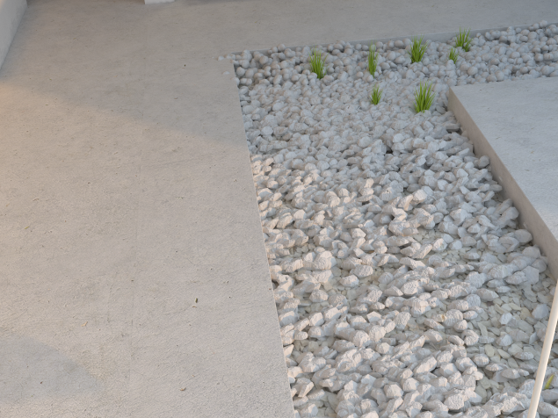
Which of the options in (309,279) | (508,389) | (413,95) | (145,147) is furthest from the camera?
(413,95)

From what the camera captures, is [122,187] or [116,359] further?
[122,187]

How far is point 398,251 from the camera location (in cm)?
241

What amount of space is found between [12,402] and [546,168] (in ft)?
5.91

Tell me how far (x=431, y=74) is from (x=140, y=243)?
1625 mm

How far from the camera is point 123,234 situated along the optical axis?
2.48m

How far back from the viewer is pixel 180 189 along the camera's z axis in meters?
2.70

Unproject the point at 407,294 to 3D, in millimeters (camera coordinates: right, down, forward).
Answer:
(367, 246, 2212)

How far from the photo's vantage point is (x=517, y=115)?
2.91 metres

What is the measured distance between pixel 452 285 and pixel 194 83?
1.66m

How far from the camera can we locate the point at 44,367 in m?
1.99

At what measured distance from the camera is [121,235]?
248 centimetres

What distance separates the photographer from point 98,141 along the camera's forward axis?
301 cm

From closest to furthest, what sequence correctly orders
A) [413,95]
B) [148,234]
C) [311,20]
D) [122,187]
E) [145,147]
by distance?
[148,234] < [122,187] < [145,147] < [413,95] < [311,20]

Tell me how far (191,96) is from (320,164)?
2.61 ft

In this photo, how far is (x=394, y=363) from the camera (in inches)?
77.9

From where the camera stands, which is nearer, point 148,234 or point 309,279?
point 309,279

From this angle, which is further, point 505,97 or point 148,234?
point 505,97

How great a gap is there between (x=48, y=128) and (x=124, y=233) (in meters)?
0.87

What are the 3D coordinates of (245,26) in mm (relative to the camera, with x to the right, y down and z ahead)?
(-168, -911, 3959)

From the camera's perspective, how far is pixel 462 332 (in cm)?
211

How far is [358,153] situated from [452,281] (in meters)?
0.77

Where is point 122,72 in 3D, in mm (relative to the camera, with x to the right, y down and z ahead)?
(-710, -618, 3560)
